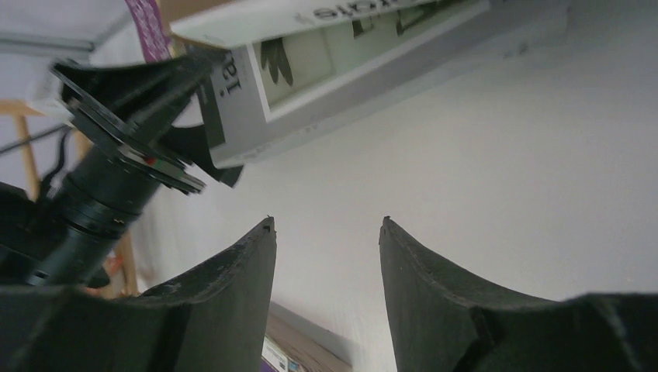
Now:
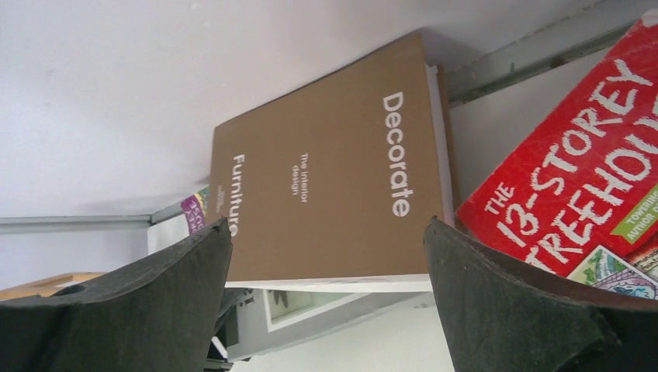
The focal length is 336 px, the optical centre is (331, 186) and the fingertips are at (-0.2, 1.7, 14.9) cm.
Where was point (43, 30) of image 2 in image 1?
out of view
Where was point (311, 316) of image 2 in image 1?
[332, 90]
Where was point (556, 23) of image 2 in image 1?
out of view
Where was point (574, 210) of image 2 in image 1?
out of view
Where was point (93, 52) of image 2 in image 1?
out of view
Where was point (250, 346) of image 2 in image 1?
[241, 145]
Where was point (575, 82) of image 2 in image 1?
out of view
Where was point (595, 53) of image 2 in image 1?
out of view
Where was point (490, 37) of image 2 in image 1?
out of view
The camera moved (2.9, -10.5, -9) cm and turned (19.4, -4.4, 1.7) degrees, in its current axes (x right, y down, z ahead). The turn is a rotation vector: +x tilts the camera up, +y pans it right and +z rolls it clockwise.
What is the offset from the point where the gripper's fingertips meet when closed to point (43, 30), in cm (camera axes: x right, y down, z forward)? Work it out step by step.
In image 1: out of view, so can't triangulate
Depth ≈ 17.0 cm
Right of the camera ≈ -14.8 cm
Down from the camera ≈ -8.0 cm
From the fingertips = (right, down, depth) − fingertips = (-14.8, -8.0, 17.0) − (-0.2, 1.7, 14.9) = (-14.6, -9.7, 2.1) cm
Between the fingers? no
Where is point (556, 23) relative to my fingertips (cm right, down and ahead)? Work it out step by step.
In image 1: out of view, so can't triangulate
Depth ≈ 20.6 cm
Right of the camera ≈ 14.0 cm
Down from the camera ≈ -10.1 cm
From the fingertips = (right, down, depth) − fingertips = (14.0, -10.1, 20.6) − (-0.2, 1.7, 14.9) = (14.2, -11.8, 5.7) cm
Between the fingers? no
